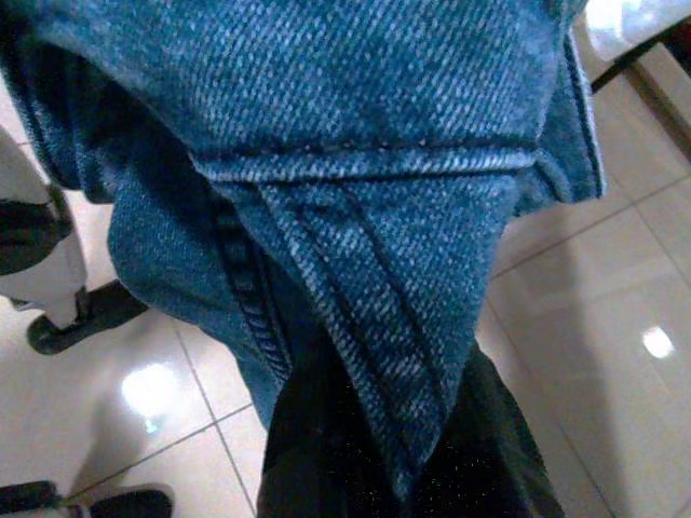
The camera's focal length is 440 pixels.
How far is point (97, 364) from where the picture was taken?

25.7 inches

Between point (478, 82) and point (97, 364), how far is it?

29.2 inches

What's the camera's distance to point (235, 165)?

2.3 inches

which is deeper point (590, 168) or point (365, 459)

point (590, 168)

What's the camera depth reading for point (478, 82)?

2.2 inches

distance point (464, 273) and point (19, 344)

31.1 inches

in the picture how much farther away point (19, 344) is than point (464, 273)

23.1 inches

